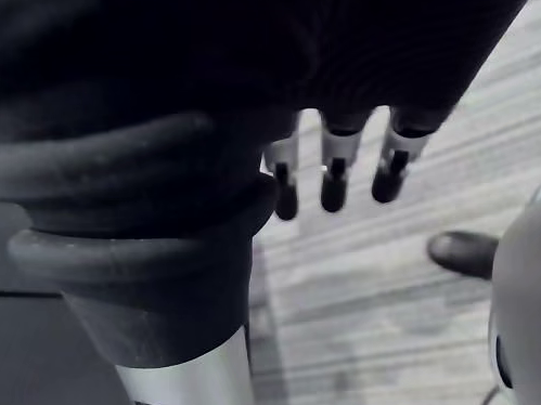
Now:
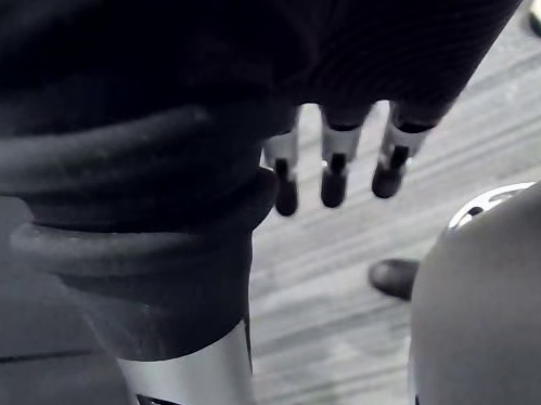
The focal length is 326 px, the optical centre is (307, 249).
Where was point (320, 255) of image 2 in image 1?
[374, 223]
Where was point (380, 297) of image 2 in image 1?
[438, 270]
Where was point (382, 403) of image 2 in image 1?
[431, 379]
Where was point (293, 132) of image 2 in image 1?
on the gripper
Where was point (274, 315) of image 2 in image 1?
[321, 282]
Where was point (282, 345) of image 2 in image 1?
[328, 313]
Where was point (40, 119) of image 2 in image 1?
on the gripper
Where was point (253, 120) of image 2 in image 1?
on the gripper
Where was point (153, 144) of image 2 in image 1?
on the gripper
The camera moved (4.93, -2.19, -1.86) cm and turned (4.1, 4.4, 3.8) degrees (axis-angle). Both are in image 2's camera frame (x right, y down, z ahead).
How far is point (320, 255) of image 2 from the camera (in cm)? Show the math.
In image 1: (374, 223)
Lens distortion: small
Corrected for the turn = (374, 223) rotated by (-4.1, -4.4, -3.8) degrees = (347, 243)
Parallax in x = 347 - 320 = 27 px
Pixels from centre = 347 - 307 = 40 px
Depth = (focal length * move right - pixels from centre * move ahead) / parallax = (326 * 4.93 - 40 * (-1.86)) / 27 = (1607.18 - (-74.4)) / 27 = 1681.58 / 27 = 62.3 cm
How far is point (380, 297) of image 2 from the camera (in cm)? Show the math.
In image 1: (438, 270)
Lens distortion: small
Corrected for the turn = (438, 270) rotated by (-4.1, -4.4, -3.8) degrees = (412, 285)
Parallax in x = 412 - 380 = 32 px
Pixels from centre = 412 - 307 = 105 px
Depth = (focal length * move right - pixels from centre * move ahead) / parallax = (326 * 4.93 - 105 * (-1.86)) / 32 = (1607.18 - (-195.3)) / 32 = 1802.48 / 32 = 56.3 cm
